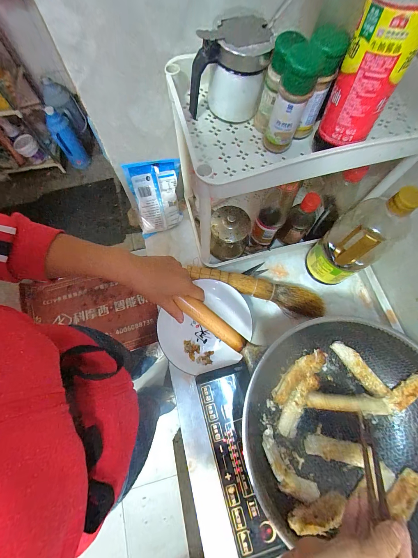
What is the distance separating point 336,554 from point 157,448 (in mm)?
1044

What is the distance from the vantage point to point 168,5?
29.3 centimetres

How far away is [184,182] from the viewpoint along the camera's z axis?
55.1cm

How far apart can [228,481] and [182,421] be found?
0.412 ft

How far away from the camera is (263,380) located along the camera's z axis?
40.5 centimetres

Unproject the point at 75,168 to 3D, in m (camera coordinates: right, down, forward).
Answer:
(-0.893, -0.737, 1.567)

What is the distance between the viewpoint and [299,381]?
0.414 metres

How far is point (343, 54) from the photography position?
241mm

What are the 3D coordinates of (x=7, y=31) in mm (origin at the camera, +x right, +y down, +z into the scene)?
(-948, -1165, 1104)

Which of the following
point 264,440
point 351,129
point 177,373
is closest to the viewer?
point 351,129

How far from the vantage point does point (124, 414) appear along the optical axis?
343 mm

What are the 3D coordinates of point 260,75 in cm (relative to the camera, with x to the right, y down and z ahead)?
(6.3, -25.2, 29.1)

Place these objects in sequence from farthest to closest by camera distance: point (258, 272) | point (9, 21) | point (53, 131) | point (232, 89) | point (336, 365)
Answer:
point (53, 131)
point (9, 21)
point (258, 272)
point (336, 365)
point (232, 89)

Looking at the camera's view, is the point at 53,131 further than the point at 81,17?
Yes

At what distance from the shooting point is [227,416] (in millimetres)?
414

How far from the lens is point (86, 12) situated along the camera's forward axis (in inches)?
10.95

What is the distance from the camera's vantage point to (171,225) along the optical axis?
577mm

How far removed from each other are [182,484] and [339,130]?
1293 millimetres

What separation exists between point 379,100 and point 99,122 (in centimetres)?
40.5

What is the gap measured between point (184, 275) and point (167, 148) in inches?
11.67

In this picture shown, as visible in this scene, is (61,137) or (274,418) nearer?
(274,418)

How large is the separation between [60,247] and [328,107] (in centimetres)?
36.4

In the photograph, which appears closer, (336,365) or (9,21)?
(336,365)
